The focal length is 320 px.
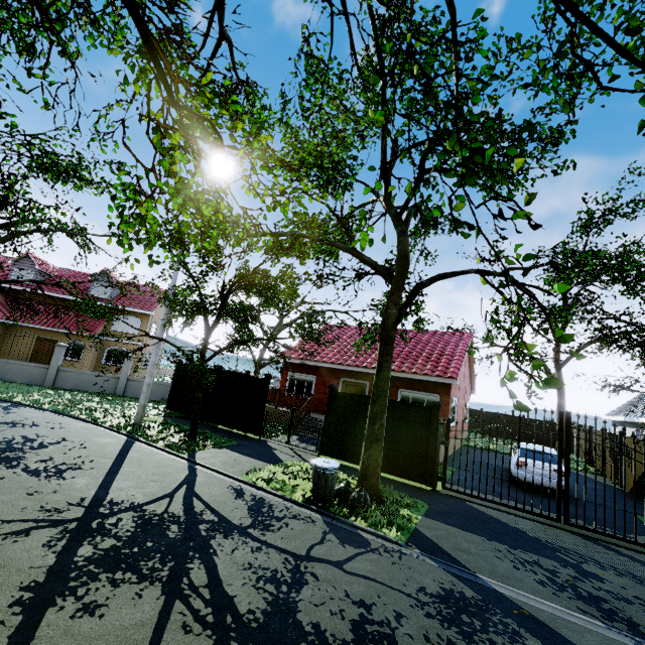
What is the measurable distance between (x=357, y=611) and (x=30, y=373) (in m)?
22.3

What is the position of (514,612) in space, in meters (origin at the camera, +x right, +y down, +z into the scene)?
(2.81, 4.24, 4.71)

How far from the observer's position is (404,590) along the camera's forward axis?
4.84 m

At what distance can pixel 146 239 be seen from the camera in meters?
5.85

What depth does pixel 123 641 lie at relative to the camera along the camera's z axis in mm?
3229

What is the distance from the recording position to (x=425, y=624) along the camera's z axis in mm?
4176

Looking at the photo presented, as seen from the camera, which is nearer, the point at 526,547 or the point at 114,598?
the point at 114,598

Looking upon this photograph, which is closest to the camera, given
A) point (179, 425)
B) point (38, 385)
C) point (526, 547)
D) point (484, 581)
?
point (484, 581)

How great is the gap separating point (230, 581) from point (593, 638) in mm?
5064

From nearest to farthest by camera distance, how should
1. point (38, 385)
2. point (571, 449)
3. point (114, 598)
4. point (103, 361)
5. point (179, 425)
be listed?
point (114, 598) < point (179, 425) < point (38, 385) < point (571, 449) < point (103, 361)

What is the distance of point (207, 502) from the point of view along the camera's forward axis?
22.2ft

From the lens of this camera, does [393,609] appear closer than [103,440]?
Yes

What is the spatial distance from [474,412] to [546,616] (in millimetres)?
27867

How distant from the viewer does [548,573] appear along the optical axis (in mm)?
5957

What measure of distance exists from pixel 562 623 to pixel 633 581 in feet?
9.32

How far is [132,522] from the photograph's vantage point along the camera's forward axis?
5484 millimetres

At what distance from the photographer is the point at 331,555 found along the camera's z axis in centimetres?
546

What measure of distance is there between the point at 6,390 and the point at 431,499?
19.1 m

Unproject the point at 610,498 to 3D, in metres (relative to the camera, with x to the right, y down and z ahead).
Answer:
(10.88, 6.65, 12.20)

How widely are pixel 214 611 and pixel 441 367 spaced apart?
14.1 meters

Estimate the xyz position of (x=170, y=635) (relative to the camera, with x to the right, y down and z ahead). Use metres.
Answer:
(-1.59, 3.28, 3.38)

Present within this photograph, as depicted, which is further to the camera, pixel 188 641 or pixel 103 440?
pixel 103 440

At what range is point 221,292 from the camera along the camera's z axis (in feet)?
40.1
